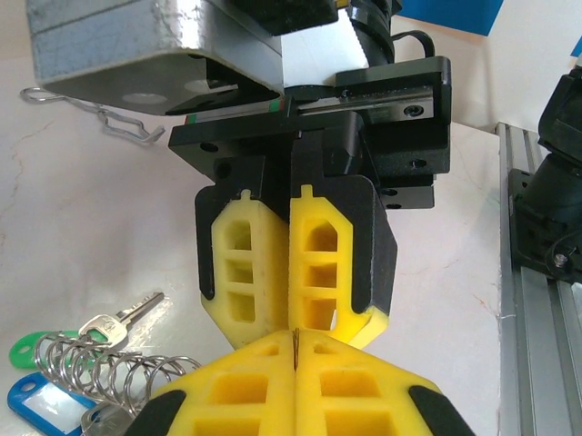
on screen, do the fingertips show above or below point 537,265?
below
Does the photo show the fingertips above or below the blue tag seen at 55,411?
above
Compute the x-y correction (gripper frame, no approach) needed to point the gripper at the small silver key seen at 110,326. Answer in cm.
11.2 cm left, 8.1 cm down
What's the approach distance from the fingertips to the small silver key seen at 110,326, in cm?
9.5 cm
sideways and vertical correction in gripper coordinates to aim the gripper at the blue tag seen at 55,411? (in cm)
11.8 cm left, 9.0 cm down
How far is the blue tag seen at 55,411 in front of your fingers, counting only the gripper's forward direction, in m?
0.046 m
